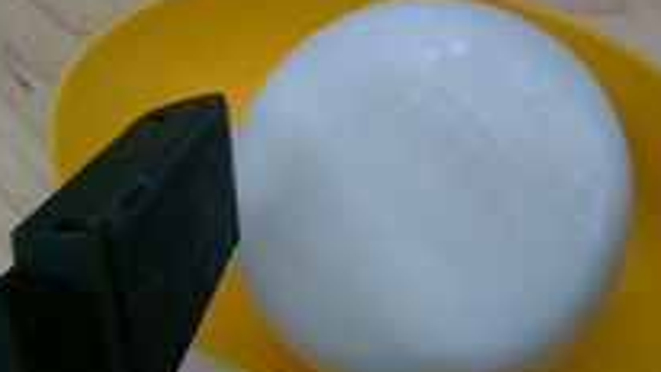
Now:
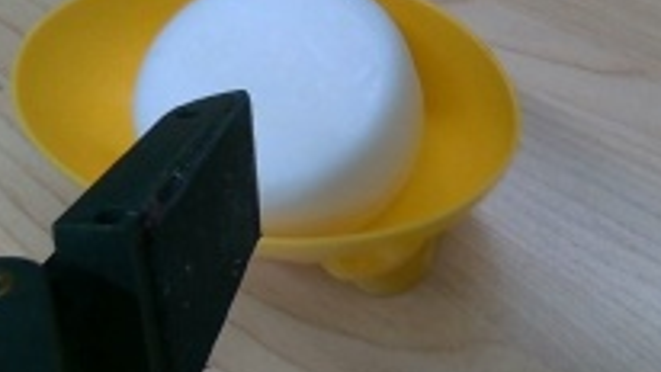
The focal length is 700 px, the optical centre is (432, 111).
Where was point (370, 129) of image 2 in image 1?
[589, 276]
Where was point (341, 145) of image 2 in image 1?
[547, 301]
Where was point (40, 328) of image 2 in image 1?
on the gripper
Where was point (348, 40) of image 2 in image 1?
[549, 125]
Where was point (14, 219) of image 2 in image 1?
hidden
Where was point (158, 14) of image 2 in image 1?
[246, 35]
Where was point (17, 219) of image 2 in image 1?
hidden
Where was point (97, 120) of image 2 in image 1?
hidden
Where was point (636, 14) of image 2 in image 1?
out of view
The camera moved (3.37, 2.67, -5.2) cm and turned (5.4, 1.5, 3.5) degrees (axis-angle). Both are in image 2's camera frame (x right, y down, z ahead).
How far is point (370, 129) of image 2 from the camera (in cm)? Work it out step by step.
Same point in image 1: (589, 276)
Lens distortion: small
With the camera's turn undone = (589, 276) rotated by (-5.4, -1.5, -3.5) degrees = (586, 337)
Parallax in x = 586 - 370 = 216 px
Pixels from centre = 586 - 432 = 154 px
Depth = (focal length * move right - pixels from centre * move ahead) / parallax = (700 * 3.37 - 154 * (-5.2)) / 216 = (2359 - (-800.8)) / 216 = 3159.8 / 216 = 14.6 cm
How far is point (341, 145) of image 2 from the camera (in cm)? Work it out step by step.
Same point in image 1: (547, 301)
Lens distortion: small
With the camera's turn undone = (547, 301) rotated by (-5.4, -1.5, -3.5) degrees = (545, 366)
Parallax in y = 366 - 145 = 221 px
Pixels from centre = 366 - 111 = 255 px
Depth = (focal length * move down - pixels from centre * move ahead) / parallax = (700 * 2.67 - 255 * (-5.2)) / 221 = (1869 - (-1326)) / 221 = 3195 / 221 = 14.5 cm
